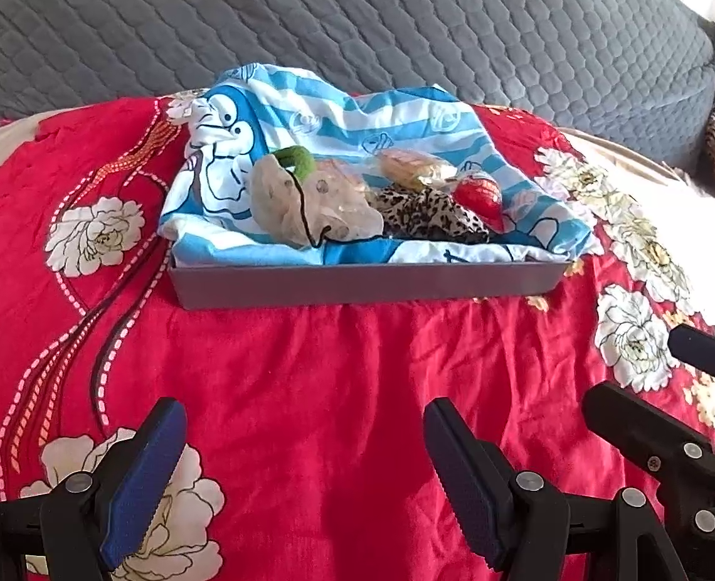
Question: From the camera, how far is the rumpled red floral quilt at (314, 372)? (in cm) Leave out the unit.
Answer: 21.8

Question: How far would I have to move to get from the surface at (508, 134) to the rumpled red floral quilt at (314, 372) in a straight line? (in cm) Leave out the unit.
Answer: 44.1

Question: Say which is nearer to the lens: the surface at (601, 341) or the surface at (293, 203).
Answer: surface at (293, 203)

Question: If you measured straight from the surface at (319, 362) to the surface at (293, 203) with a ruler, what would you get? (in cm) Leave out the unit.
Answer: 9.3

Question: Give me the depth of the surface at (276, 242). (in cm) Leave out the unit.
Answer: 23.6

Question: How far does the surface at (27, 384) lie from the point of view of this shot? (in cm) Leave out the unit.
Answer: 15.9

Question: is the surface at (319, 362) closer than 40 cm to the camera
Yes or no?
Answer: Yes.

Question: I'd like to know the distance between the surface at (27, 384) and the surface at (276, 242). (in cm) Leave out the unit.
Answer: 17.9

